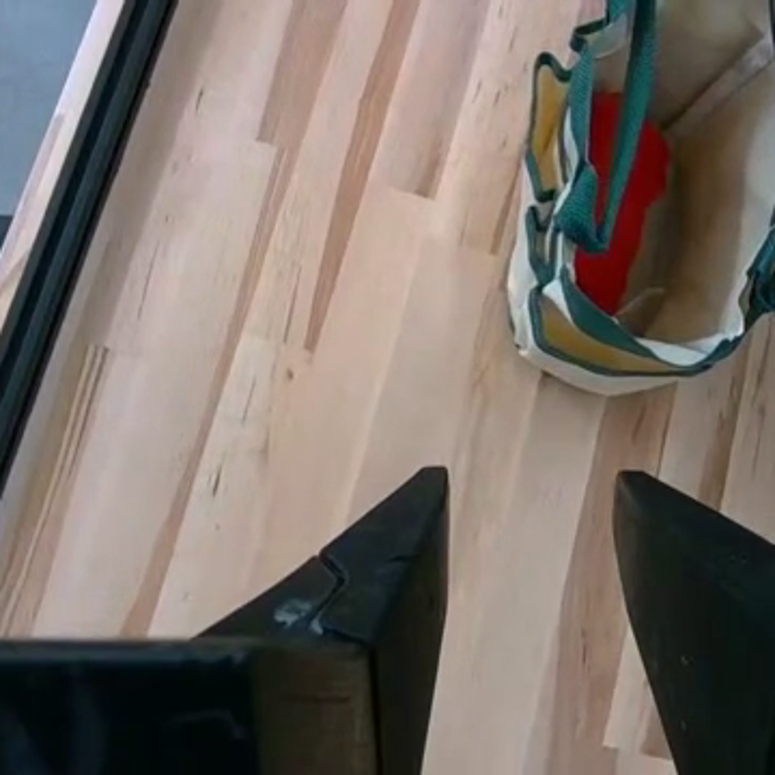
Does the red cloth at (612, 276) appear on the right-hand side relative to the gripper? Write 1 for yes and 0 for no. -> 1
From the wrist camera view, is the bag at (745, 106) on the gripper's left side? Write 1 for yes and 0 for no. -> 0
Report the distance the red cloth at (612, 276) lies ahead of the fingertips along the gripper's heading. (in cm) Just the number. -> 32.3
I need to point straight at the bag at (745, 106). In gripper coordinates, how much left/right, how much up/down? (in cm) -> right 13.4, then up 7.3
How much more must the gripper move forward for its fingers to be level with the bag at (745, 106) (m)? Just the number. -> 0.308
